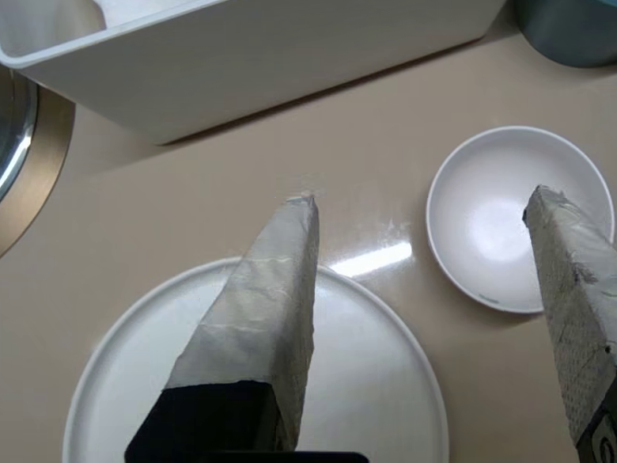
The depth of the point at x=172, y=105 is 33.2 cm.
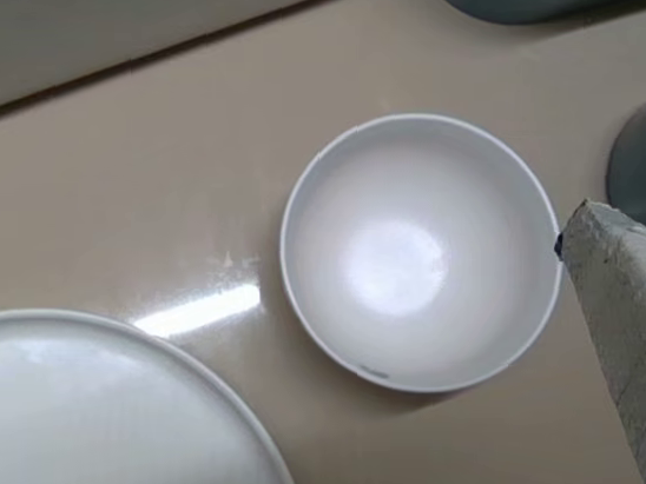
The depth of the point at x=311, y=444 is 39.2 cm.
